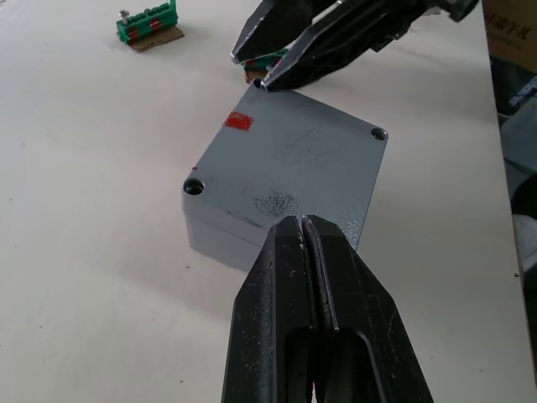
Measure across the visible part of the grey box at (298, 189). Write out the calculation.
Actual size ≈ 7.1 cm
Edges: (198, 160), (367, 209)
Size in pixels = √((367 - 198)² + (209 - 160)²) = 176 px
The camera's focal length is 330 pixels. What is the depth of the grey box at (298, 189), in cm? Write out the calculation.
Distance from the camera = focal length × actual size / size in pixels = 330 × 7.1 / 176 = 13.3 cm
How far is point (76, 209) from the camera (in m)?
0.17
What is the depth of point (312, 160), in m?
0.14
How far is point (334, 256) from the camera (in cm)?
7.1
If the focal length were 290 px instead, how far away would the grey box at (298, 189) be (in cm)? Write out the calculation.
Distance from the camera = focal length × actual size / size in pixels = 290 × 7.1 / 176 = 11.7 cm
